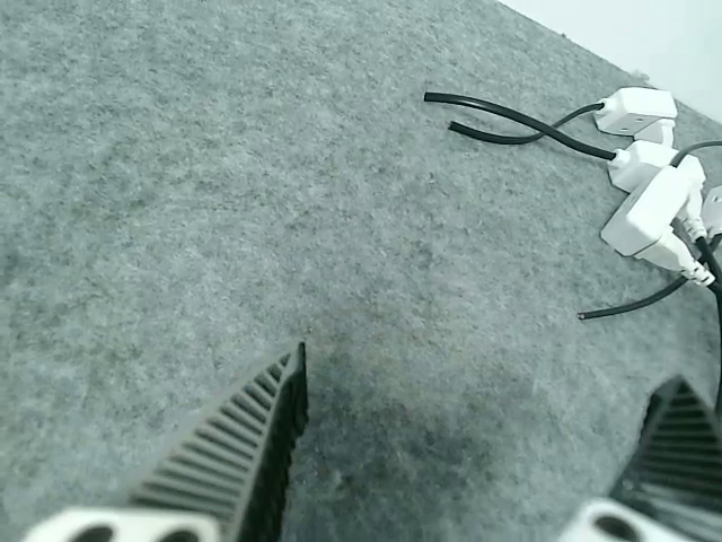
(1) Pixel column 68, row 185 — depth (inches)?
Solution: Somewhere near 7.3 in.
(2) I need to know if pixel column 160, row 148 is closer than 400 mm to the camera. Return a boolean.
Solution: True
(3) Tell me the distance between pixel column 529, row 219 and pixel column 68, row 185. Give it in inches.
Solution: Around 8.6 in, point to point.
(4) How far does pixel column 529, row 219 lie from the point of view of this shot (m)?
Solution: It's roughly 0.278 m from the lens.
